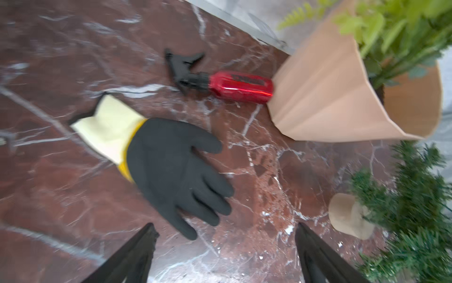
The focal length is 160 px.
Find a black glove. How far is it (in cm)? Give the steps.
Pixel: (176, 181)
Edge pixels: (142, 125), (223, 214)
Apparent size = sqrt((223 - 142)**2 + (214 - 125)**2) = 120 px
Real size ~ 17.8 cm
Distance = focal length * real size / apparent size = 160 * 17.8 / 120 = 23.7 cm
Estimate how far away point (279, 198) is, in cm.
32.1
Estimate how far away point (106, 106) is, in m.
0.22
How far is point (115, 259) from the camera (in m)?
0.07
